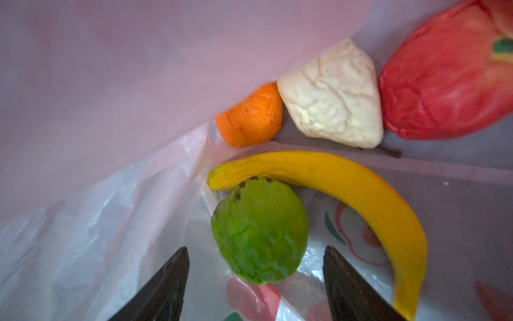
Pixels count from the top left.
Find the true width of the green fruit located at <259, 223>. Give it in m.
0.062m
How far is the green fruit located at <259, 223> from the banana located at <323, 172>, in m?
0.061m
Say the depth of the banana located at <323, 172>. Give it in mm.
134mm
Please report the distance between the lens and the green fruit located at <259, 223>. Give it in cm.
10.8cm
